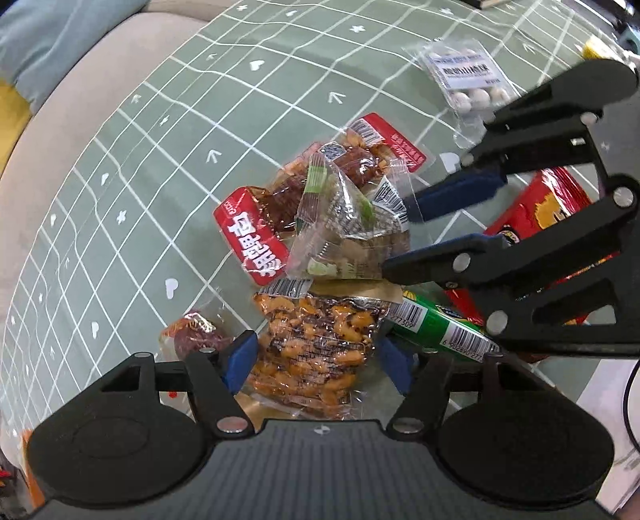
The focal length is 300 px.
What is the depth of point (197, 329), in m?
0.156
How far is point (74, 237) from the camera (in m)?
0.243
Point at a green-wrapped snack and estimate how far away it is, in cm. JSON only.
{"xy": [425, 324], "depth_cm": 13.3}
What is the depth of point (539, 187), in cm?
14.6
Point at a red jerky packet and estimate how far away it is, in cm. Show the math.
Pixel: (263, 255)
Opposite edges: (232, 249), (269, 225)
Span in pixels = sqrt((269 - 232)^2 + (249 - 225)^2) = 44 px
Physical span: about 2.6 cm
Depth = focal length * physical span / span in pixels = 300 * 2.6 / 44 = 17.7 cm
